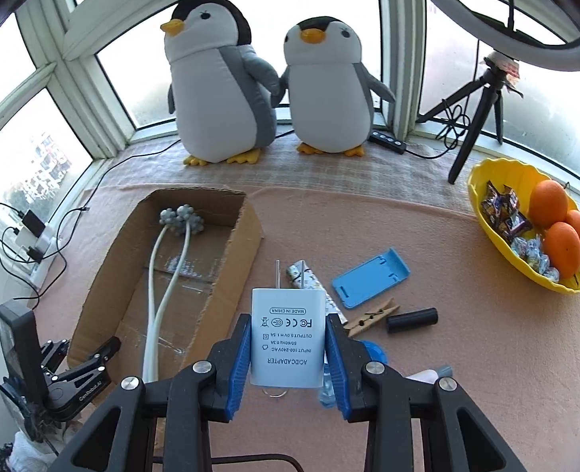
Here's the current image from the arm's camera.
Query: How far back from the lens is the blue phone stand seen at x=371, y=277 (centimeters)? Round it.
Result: 24 cm
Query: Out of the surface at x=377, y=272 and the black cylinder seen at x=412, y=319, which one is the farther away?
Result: The surface at x=377, y=272
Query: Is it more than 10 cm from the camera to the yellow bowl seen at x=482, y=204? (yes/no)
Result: Yes
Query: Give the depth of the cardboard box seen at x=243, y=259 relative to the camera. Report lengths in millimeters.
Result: 243 mm
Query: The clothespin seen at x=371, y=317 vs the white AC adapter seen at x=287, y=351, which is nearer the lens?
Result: The white AC adapter
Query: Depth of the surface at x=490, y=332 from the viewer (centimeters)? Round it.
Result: 18 cm
